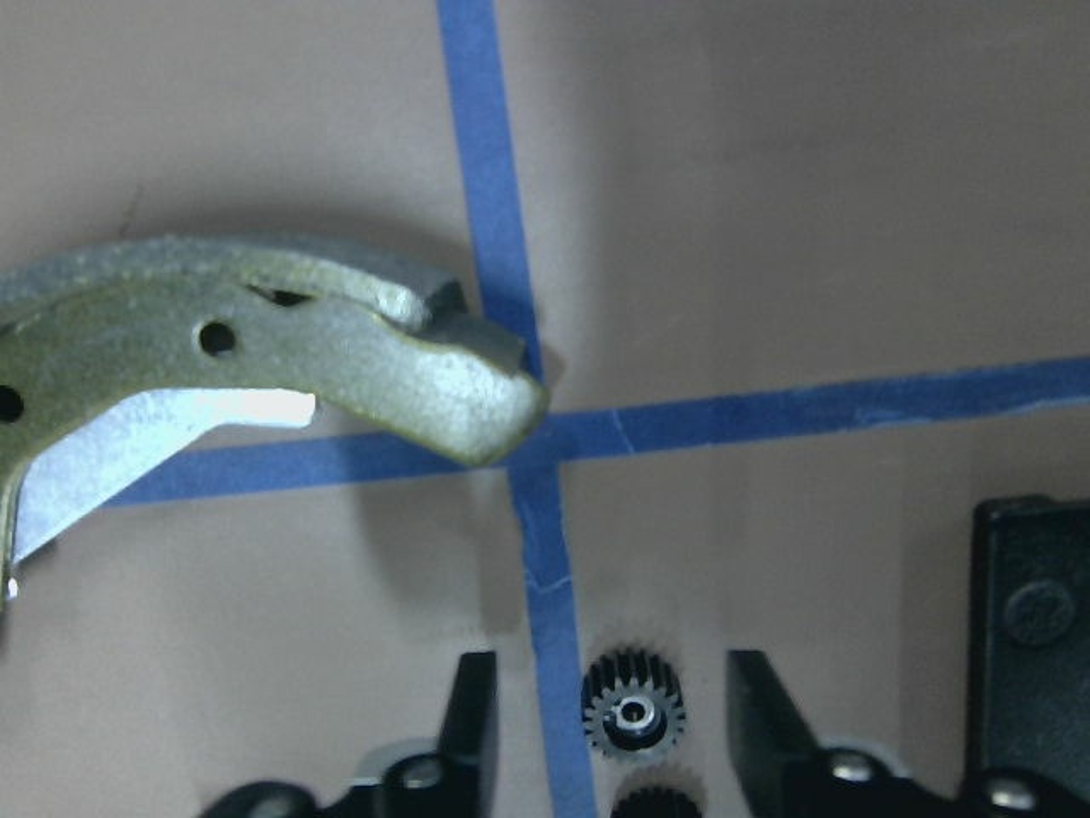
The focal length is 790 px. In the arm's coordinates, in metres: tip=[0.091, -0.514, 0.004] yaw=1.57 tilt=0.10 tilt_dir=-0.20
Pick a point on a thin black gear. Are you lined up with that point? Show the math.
Thin black gear: pixel (634, 708)
Going straight down, the gripper lands at: (609, 678)
Offset right in the picture ≈ 0.005 m
Offset up in the picture ≈ -0.008 m
Picture right, in the arm's axes = (cos(yaw), sin(yaw)) = (cos(1.57), sin(1.57)) = (0.001, 1.000)
Picture up, in the arm's axes = (-sin(yaw), cos(yaw)) = (-1.000, 0.001)
Move = offset right × picture right + offset up × picture up = 0.005 × (0.001, 1.000) + (-0.008) × (-1.000, 0.001) = (0.008, 0.005) m
New position = tip + move = (0.091, -0.514) + (0.008, 0.005) = (0.099, -0.509) m
Length of the move = √(0.008² + 0.005²) = 0.009 m
Lined up (within 0.02 m)? 0.009 < 0.02, so yes
